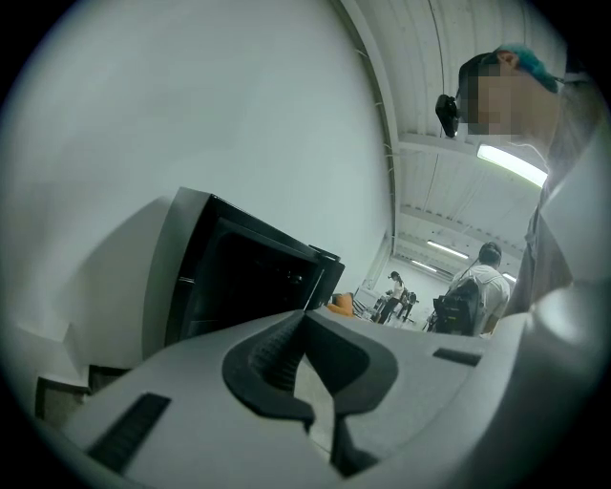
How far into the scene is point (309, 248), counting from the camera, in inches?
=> Looks like 13.8 in.
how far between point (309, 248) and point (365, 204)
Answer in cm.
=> About 151.5 cm, straight-line.
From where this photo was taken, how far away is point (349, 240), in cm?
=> That's 159.0 cm.
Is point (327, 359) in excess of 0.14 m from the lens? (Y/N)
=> N.
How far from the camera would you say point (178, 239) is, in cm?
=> Point (178, 239) sits about 17.6 cm away.
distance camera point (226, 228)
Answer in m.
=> Looks like 0.170 m.
